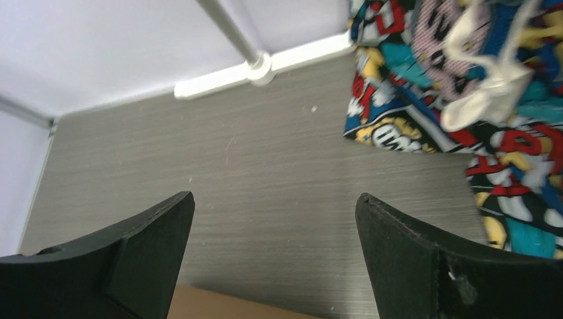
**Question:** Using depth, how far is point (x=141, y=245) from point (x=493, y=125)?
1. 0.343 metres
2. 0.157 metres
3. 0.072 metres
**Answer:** 1. 0.343 metres

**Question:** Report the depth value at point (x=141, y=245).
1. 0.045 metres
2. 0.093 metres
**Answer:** 2. 0.093 metres

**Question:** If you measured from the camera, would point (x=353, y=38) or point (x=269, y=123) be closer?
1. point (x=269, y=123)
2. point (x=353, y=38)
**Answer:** 2. point (x=353, y=38)

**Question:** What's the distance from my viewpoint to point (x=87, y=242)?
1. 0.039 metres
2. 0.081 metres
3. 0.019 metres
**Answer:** 2. 0.081 metres

